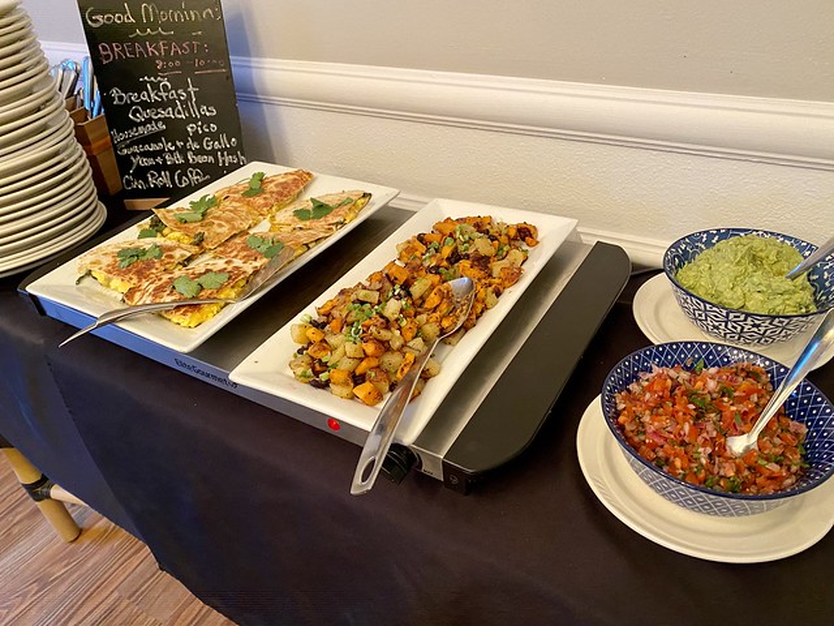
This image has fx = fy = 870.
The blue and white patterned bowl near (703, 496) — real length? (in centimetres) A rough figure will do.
~17cm

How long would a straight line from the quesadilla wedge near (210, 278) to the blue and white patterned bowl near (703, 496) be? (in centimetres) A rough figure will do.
~46cm

